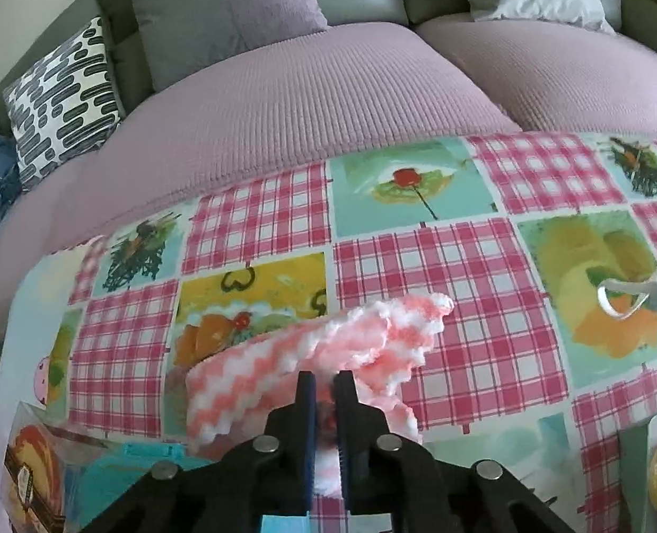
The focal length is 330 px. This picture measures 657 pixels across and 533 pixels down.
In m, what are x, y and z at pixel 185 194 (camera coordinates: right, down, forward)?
(-0.153, -0.081, 0.325)

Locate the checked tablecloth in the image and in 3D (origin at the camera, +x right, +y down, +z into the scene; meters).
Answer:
(476, 278), at (0.088, 0.006, 0.180)

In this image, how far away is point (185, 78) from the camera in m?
0.593

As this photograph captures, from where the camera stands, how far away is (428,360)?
0.161 m

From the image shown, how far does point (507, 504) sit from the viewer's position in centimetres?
4.8

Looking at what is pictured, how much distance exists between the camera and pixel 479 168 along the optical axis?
22.7 cm

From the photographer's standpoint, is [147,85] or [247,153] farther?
[147,85]

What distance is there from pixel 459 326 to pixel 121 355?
0.242 meters

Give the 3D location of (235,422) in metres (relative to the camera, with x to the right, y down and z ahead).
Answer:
(-0.040, 0.065, 0.123)

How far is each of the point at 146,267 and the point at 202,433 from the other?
0.186 meters

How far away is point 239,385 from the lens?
127 mm

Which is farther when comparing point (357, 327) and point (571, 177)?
point (571, 177)

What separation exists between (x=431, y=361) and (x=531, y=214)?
0.128 metres

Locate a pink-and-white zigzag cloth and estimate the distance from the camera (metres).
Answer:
[322,352], 0.128 metres

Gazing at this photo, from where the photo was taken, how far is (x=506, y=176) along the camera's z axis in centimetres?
21.6

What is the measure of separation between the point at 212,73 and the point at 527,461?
28.23 inches

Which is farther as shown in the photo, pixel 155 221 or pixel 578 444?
pixel 155 221

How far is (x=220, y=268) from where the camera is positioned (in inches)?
9.15

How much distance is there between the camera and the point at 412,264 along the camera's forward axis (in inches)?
7.69
